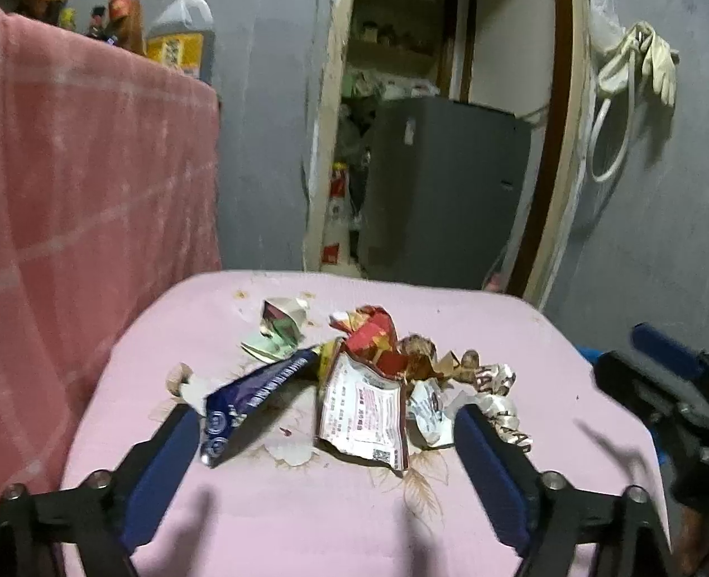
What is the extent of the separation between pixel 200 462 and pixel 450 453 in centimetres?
13.9

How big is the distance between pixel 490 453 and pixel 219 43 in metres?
0.776

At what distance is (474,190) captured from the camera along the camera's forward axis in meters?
1.183

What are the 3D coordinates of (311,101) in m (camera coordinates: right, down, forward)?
(-0.081, -0.395, 0.641)

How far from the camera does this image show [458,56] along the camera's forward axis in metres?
1.608

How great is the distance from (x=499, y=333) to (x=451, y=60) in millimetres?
1963

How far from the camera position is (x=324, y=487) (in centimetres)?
14.8

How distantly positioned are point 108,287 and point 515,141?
1360 millimetres

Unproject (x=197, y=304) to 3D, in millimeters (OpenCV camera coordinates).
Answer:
(-142, 14, 288)

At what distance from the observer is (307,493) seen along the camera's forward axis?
5.64 inches

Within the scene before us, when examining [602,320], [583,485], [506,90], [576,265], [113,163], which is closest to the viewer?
[583,485]

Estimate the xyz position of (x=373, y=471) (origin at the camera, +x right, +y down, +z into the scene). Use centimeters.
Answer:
(1.1, 9.5, 16.0)

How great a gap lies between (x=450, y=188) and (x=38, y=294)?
1.202 metres

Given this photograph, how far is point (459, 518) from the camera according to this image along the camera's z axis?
13.8 cm

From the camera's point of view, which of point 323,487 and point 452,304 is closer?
point 323,487

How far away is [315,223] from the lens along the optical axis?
76.4 centimetres

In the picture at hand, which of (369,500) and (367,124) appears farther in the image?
(367,124)

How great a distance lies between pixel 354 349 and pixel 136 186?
24.9 centimetres

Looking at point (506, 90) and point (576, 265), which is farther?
point (506, 90)

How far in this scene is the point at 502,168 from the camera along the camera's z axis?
117.1cm

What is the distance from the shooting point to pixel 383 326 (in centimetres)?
23.1

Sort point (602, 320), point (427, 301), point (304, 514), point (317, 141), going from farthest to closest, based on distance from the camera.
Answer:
1. point (602, 320)
2. point (317, 141)
3. point (427, 301)
4. point (304, 514)

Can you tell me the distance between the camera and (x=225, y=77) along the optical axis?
22.47 inches
